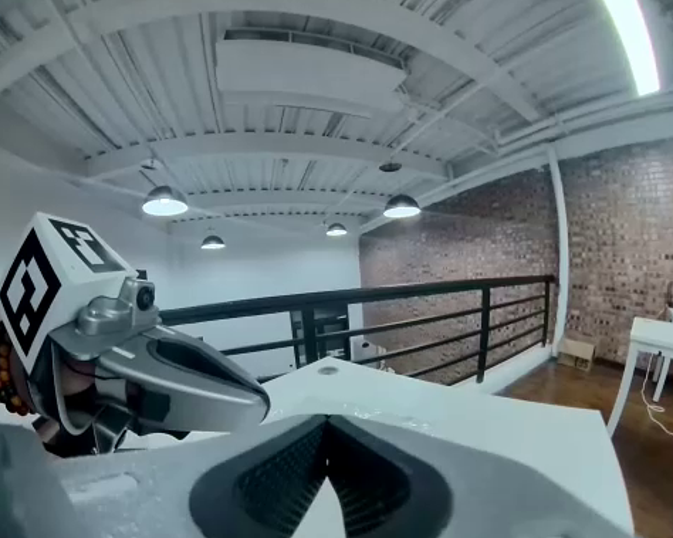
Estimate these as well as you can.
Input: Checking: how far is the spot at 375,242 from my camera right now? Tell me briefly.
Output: 19.1 ft from the camera.
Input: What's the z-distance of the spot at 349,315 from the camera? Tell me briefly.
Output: About 21.5 ft.
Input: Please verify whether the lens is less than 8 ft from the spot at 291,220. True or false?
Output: false
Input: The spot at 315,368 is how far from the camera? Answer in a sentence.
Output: It's 2.1 ft away.
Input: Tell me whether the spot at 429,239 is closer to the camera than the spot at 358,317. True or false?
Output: true
